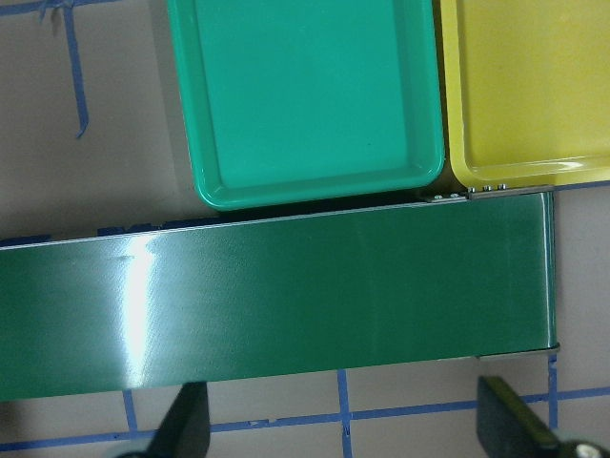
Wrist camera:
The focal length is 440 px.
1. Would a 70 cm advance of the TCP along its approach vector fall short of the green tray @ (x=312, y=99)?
no
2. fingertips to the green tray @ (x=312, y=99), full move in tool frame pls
0.8 cm to the left / 15.7 cm up / 31.7 cm forward
